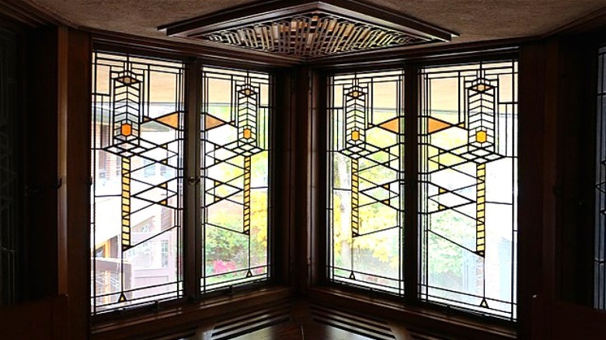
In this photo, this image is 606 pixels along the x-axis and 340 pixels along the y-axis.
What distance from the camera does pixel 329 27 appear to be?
1.82m

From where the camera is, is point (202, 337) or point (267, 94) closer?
point (202, 337)

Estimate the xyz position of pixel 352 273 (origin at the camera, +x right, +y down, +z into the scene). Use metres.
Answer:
(0.26, 0.54, 2.74)

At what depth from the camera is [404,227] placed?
2.54 metres

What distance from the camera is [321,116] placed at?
2.81 metres

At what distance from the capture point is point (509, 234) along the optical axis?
7.42 ft

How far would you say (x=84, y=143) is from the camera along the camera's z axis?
2105 mm

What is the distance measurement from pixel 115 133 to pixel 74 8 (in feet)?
2.12

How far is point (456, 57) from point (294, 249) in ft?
4.20

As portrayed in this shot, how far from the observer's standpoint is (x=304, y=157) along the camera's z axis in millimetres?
2785

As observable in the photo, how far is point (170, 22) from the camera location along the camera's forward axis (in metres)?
1.94

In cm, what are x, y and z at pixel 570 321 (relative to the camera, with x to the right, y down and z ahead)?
(70, 40, 138)

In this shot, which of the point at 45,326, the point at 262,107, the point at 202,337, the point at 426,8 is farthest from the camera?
the point at 262,107

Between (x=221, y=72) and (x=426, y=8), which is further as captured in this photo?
(x=221, y=72)

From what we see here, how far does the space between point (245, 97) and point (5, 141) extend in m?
1.16

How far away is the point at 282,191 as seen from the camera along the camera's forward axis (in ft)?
9.27

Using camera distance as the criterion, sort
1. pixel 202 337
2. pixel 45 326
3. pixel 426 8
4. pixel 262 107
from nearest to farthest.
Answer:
pixel 45 326 < pixel 426 8 < pixel 202 337 < pixel 262 107

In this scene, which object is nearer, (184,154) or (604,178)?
(604,178)

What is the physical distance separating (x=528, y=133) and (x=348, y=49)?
2.73 feet

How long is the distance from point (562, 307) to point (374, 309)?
1232mm

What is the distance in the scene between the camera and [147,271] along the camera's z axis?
2381mm

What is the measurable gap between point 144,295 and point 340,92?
1384mm

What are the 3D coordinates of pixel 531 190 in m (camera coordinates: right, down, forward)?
(0.94, 0.08, 2.16)
